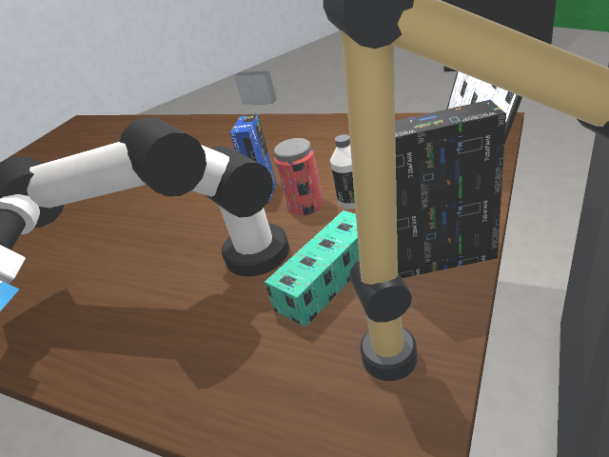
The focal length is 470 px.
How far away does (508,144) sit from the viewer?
108.8 cm

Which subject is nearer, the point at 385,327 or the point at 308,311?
the point at 385,327

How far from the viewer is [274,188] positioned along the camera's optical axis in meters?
1.132

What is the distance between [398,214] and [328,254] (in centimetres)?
13.8

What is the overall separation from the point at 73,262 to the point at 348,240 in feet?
2.096

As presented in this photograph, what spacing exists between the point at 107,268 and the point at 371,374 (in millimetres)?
629

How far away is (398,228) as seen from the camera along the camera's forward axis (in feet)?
2.464

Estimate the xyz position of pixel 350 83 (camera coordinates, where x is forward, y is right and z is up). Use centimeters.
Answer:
(43.5, 4.2, 13.3)

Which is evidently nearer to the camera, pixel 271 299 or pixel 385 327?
pixel 385 327

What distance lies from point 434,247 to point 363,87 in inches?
16.40

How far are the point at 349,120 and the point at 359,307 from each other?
39.9 cm

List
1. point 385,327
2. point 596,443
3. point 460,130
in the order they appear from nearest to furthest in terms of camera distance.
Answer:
point 385,327
point 460,130
point 596,443

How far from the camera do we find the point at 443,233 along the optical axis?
76.5 cm

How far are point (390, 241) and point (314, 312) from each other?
0.283 meters

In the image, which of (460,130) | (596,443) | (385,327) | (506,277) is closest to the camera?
(385,327)

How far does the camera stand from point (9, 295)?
71.7 cm

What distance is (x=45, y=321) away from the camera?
35.91 inches

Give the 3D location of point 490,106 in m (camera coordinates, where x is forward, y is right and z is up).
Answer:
(0.676, 0.265, 0.174)

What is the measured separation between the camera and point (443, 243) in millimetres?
777

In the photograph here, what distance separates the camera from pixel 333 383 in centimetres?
67.7

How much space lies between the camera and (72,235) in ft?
3.765

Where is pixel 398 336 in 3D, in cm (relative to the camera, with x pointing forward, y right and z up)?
(63.5, 12.6, -14.5)

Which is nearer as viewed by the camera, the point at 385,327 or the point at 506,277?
the point at 385,327
